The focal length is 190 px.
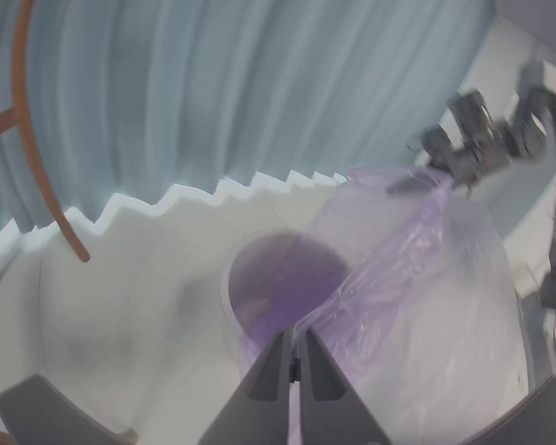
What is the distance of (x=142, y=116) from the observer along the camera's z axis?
362 mm

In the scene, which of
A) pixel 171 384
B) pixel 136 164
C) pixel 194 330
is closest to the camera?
pixel 171 384

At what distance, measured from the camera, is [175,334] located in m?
0.337

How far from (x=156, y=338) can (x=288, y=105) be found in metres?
0.806

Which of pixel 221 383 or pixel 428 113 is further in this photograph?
pixel 428 113

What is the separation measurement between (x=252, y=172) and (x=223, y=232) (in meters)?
0.275

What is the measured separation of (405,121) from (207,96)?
4.330 feet

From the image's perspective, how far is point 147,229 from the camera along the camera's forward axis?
488 mm

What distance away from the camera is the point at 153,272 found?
413 millimetres

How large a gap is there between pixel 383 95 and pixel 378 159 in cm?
54.5

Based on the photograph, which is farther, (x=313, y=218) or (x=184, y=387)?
(x=313, y=218)

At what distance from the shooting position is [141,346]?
29.0 cm

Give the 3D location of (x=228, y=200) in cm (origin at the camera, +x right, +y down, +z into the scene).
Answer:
(-18.5, -8.3, 69.4)

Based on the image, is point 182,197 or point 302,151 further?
point 302,151

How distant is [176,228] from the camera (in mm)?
529

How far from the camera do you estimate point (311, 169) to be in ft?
3.091

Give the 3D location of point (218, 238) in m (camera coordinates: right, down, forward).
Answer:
(-0.180, 0.048, 0.555)

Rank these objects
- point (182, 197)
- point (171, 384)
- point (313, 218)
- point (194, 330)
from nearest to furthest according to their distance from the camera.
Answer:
point (171, 384), point (194, 330), point (182, 197), point (313, 218)

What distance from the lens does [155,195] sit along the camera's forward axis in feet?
1.724

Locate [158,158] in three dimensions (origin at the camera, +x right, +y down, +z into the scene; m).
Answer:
(-0.343, -0.184, 0.473)

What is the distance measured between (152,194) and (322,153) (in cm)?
75.1

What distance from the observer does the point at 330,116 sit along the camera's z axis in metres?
0.757

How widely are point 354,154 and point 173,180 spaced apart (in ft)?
3.250
